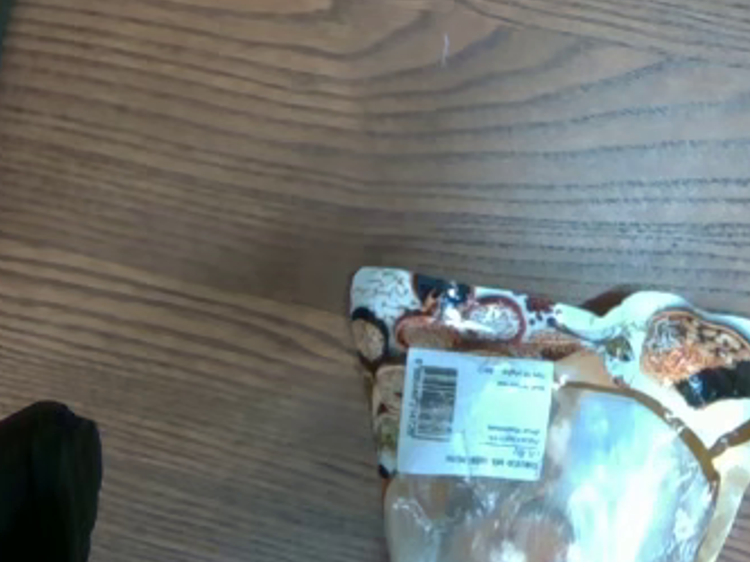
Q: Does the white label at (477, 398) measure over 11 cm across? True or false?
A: false
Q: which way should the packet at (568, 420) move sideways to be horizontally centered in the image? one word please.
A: left
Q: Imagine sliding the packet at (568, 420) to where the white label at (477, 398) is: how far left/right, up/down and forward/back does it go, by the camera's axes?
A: 3.0 cm to the left, 0.8 cm up and 0.2 cm back
